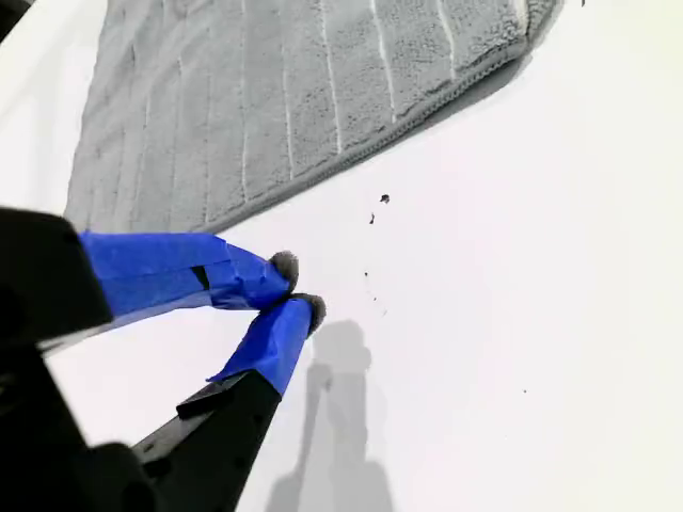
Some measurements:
Q1. What distance separates the towel seen at 267,107 from the camera? Round it.
A1. About 24 cm

Q2. The towel seen at 267,107 from the spot at 666,209, distance? Round it.
A2. About 18 cm

Q3. Okay, the spot at 324,326 versus the spot at 249,400: which one's closer to the camera?
A3. The spot at 249,400

Q4. Checking: how far is the spot at 90,176 from my camera right now? Round it.
A4. About 36 cm

Q5. I need the actual distance from the spot at 221,21 to the spot at 474,79, not the on-screen one. Round it.
A5. About 20 cm

Q6. What's the range from the camera to the spot at 169,328? Round it.
A6. About 23 cm

Q7. Need depth of the spot at 666,209 from the camera. Round it.
A7. About 12 cm

Q8. Distance between the spot at 169,328 and the spot at 324,326 please
Round it.
A8. About 9 cm

